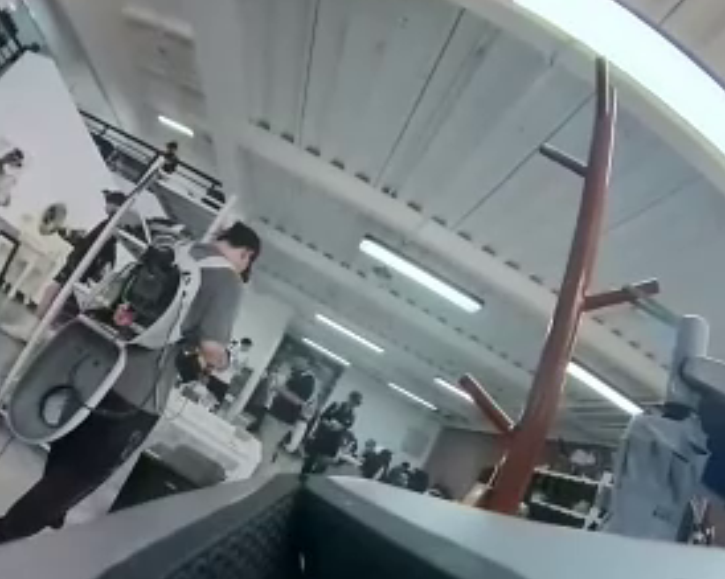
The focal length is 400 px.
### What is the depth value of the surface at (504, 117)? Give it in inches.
~82.7 inches.

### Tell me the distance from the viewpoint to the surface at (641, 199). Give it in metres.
~2.204 metres.

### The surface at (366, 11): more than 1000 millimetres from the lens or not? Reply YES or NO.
YES.

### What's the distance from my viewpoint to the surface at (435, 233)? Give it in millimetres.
~3464 millimetres.

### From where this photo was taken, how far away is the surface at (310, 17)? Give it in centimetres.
~206.8 centimetres.

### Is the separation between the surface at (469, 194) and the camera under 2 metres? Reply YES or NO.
NO.

